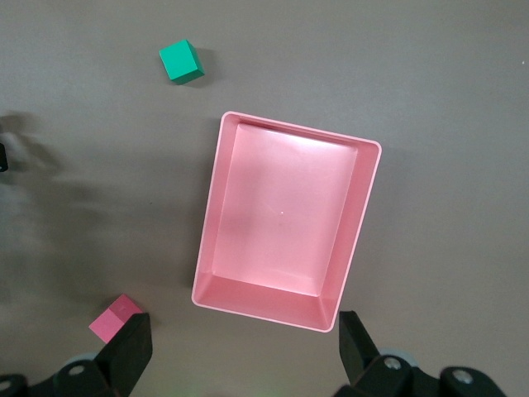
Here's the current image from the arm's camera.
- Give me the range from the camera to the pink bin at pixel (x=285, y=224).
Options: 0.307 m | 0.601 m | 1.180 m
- 0.601 m
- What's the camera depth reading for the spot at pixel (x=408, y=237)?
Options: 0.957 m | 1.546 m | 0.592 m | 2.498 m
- 0.592 m
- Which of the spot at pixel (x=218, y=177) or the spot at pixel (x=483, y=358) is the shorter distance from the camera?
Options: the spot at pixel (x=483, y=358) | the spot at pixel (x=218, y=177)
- the spot at pixel (x=218, y=177)
